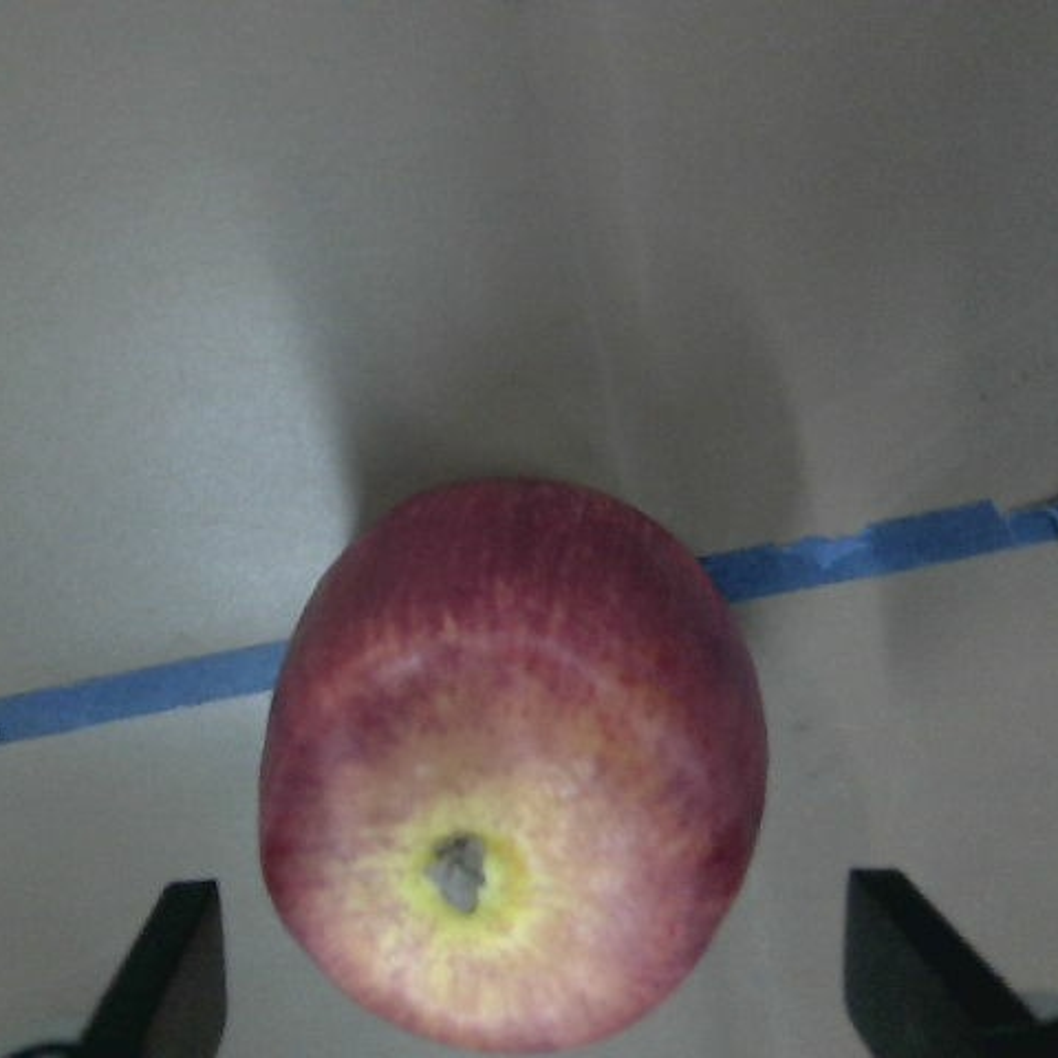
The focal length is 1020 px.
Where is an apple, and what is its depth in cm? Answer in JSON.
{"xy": [514, 759], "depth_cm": 12.3}
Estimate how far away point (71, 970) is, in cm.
22.6
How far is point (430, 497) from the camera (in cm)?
16.1
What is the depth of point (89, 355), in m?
0.17
